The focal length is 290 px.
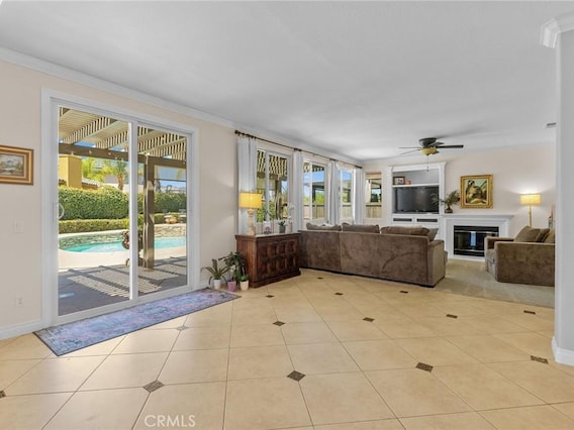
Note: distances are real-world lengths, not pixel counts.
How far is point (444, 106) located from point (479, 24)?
2.14 metres

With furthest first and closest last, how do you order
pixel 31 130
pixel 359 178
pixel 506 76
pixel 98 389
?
pixel 359 178, pixel 506 76, pixel 31 130, pixel 98 389

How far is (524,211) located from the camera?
7.26 metres

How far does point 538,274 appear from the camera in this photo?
4958 mm

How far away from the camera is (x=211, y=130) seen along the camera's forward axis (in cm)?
483

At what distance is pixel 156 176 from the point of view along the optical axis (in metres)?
4.21

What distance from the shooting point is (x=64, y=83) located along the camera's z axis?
3.15 meters

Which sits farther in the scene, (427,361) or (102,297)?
(102,297)

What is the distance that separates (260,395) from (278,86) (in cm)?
338

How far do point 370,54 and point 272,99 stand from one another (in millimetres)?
1598

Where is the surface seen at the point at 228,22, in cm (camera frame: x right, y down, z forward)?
(-49, -161, 240)

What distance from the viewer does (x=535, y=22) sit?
254 centimetres

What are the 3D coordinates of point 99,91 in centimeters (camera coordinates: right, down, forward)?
(-230, -152, 345)

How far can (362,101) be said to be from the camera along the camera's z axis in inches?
170

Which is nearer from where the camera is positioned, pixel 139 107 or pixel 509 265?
pixel 139 107

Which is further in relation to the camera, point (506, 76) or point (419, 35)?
point (506, 76)

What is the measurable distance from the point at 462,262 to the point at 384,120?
168 inches

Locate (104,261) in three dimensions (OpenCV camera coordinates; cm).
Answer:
(-273, 70, 420)

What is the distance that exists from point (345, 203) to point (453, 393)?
23.2 ft

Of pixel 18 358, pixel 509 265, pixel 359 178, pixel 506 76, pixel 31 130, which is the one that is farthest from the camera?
pixel 359 178

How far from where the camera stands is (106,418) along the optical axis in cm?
172

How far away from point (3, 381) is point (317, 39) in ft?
12.4

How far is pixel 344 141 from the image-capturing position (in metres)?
6.82
